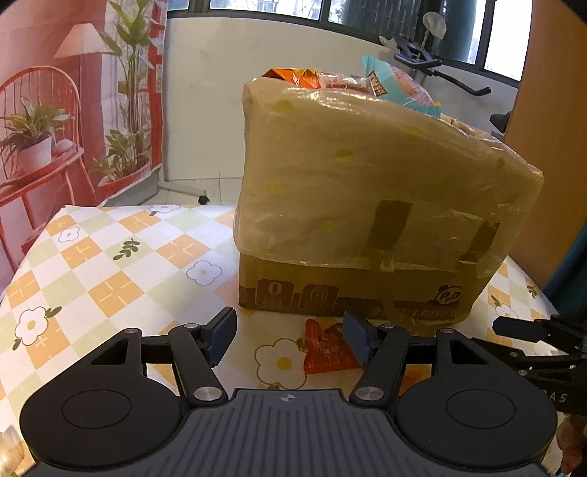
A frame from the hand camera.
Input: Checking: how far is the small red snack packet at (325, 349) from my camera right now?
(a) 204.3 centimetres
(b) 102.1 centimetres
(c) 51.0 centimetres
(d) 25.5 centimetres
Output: d
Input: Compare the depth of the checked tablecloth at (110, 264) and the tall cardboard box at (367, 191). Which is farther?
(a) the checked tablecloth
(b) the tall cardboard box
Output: a
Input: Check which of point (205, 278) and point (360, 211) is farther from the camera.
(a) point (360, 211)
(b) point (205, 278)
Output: b
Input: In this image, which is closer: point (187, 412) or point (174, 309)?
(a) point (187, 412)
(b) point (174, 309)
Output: a
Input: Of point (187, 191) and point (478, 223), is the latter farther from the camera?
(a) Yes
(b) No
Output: b
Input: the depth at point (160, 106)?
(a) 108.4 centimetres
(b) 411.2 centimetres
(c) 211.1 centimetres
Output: a
